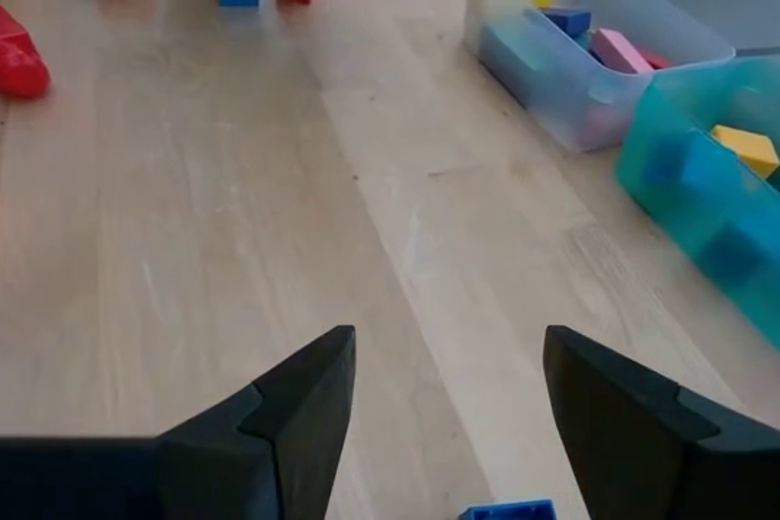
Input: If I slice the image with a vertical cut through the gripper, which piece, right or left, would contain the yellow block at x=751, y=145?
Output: Right
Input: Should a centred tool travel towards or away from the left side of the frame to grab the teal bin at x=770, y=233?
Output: Away from
